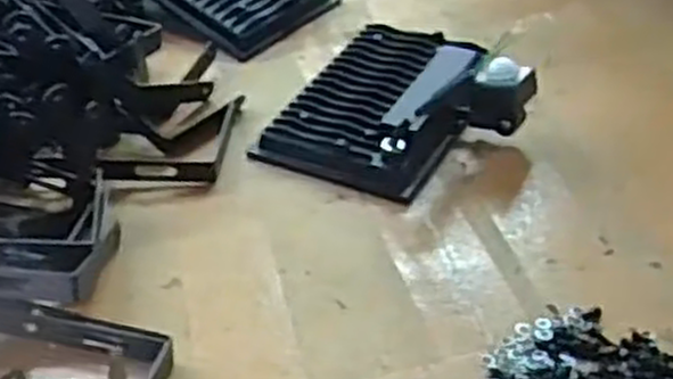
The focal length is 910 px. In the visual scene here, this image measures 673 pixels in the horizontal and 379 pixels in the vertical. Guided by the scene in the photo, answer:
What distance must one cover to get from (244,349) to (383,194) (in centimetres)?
15.8

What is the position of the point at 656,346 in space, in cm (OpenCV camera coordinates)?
(17.7, 8.7, 50.5)

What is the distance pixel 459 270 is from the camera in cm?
56.8

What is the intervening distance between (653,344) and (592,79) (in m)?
0.274

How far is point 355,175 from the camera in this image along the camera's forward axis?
63.5 centimetres

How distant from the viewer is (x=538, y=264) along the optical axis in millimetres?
569

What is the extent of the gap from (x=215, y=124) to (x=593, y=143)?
0.279 meters

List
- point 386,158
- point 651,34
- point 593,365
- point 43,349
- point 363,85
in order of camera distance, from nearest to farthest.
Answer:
point 593,365, point 43,349, point 386,158, point 363,85, point 651,34

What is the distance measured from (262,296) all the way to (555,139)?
0.251 meters

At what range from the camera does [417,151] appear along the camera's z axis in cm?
63.4

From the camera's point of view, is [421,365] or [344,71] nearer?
[421,365]

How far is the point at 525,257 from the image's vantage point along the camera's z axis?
575 millimetres

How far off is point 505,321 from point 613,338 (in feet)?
0.200

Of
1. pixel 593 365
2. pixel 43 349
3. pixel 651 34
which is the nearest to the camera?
pixel 593 365

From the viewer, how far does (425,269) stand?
0.570 meters

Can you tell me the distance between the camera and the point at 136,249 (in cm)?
60.1

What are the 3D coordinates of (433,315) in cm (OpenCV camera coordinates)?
(5.8, 7.5, 54.1)

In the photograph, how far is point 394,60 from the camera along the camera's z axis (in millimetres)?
716

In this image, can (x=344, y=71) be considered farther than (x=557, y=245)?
Yes

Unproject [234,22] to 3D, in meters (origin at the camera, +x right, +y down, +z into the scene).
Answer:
(-0.089, -0.145, 0.790)

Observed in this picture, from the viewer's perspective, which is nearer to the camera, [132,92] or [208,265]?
[208,265]

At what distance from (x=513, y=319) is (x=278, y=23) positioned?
1.227ft

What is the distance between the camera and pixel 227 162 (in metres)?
0.668
